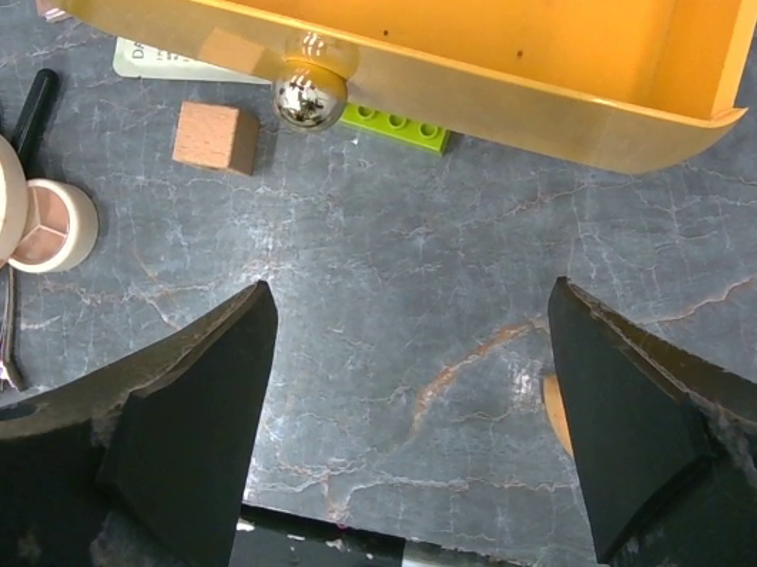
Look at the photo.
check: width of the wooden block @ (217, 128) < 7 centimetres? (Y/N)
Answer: Y
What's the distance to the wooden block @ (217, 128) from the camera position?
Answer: 0.30 metres
